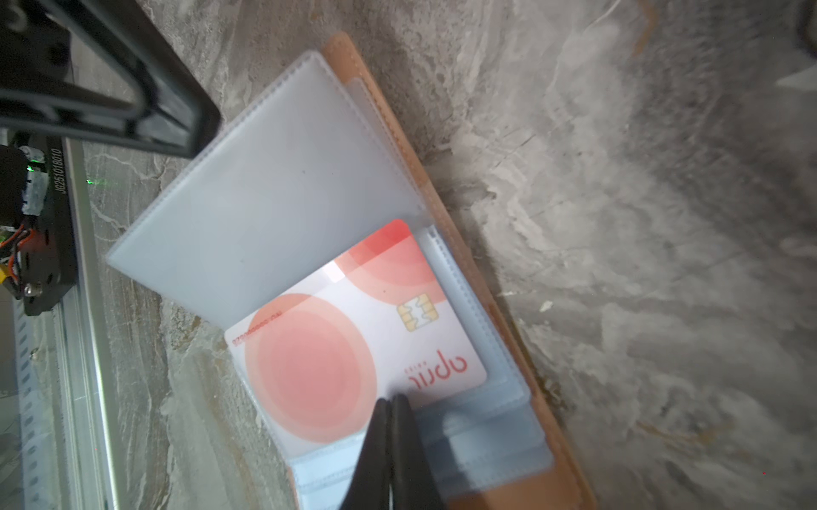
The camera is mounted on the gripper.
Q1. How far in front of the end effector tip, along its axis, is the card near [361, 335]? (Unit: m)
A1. 0.011

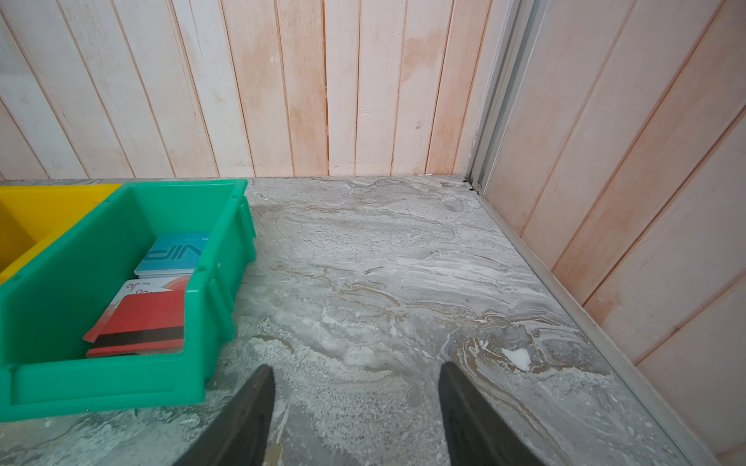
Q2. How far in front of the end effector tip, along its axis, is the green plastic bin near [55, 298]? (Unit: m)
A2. 0.080

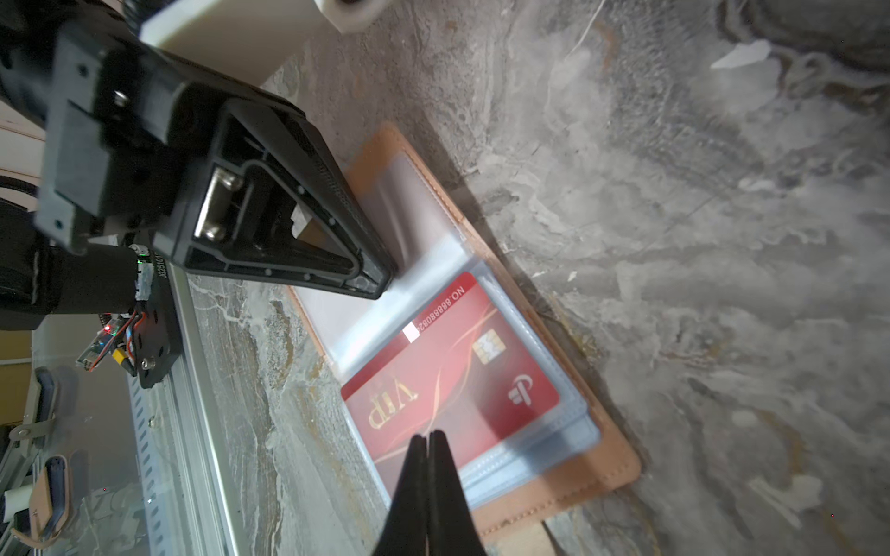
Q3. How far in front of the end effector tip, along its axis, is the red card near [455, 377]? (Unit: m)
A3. 0.028

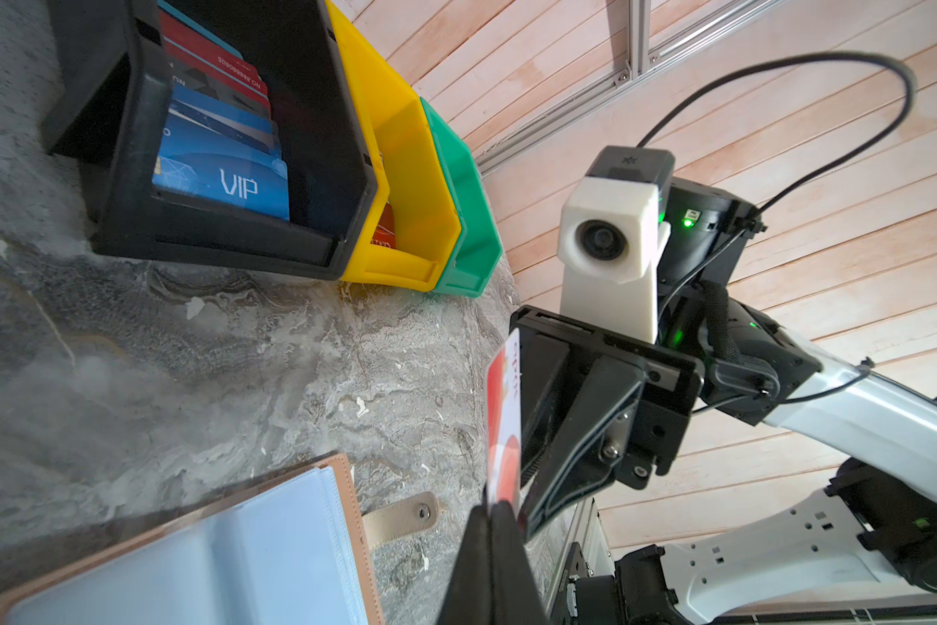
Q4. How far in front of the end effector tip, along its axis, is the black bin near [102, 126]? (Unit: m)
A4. 0.099

